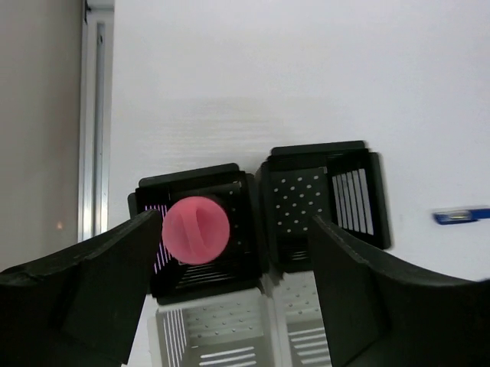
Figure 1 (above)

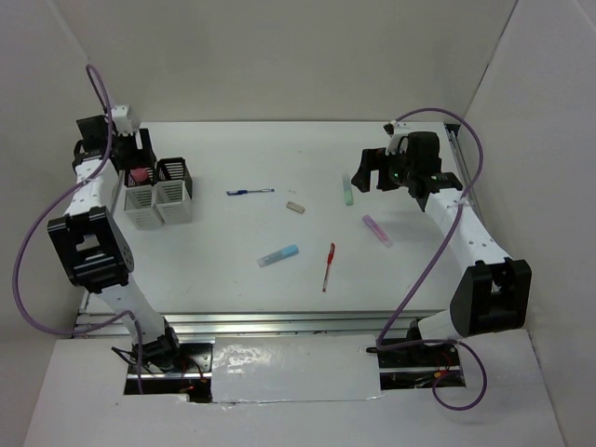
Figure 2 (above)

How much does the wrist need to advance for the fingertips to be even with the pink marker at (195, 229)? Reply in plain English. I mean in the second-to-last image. Approximately 0.9 cm.
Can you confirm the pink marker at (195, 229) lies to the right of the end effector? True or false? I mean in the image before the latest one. false
